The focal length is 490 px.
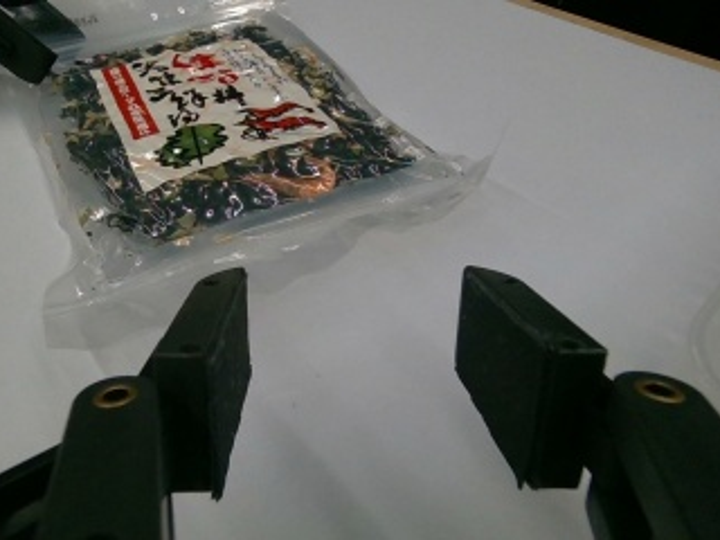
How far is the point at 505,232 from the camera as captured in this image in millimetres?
222

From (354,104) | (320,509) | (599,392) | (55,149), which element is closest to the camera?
(599,392)

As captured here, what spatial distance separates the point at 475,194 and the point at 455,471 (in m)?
0.13

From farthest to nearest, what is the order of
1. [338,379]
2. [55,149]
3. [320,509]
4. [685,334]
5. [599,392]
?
[55,149], [685,334], [338,379], [320,509], [599,392]

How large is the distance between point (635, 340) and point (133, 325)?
0.18 metres

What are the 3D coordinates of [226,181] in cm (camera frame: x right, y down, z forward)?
(-5.9, -3.9, 20.9)

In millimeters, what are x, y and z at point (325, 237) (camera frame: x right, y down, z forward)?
(-15, -14, 209)

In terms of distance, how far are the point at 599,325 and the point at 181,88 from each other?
0.742 ft

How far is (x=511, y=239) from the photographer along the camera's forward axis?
0.719ft

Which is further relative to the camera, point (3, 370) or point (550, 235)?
point (550, 235)

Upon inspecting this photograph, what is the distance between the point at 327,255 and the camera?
0.666 feet

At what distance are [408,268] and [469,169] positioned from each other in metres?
0.08

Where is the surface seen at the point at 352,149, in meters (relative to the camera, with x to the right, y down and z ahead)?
(-0.004, -0.058, 0.237)

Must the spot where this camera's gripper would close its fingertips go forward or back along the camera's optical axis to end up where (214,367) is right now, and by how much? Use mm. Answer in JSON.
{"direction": "back", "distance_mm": 42}

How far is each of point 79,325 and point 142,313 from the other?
0.02 m

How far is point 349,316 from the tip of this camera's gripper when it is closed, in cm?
7.1

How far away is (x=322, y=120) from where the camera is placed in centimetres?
24.7

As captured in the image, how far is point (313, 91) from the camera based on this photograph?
0.26m

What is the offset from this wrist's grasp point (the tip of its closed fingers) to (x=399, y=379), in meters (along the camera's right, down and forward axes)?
(0.015, 0.030, 0.054)

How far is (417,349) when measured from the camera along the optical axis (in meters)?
0.18

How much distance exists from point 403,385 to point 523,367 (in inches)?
3.51

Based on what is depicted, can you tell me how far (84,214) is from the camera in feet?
0.63

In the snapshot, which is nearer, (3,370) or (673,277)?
(3,370)

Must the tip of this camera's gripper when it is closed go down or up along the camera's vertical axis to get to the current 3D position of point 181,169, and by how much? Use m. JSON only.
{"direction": "up", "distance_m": 0.051}

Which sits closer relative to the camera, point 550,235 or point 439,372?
point 439,372

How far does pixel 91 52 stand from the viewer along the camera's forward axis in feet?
0.98

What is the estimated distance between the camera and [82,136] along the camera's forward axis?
224 millimetres
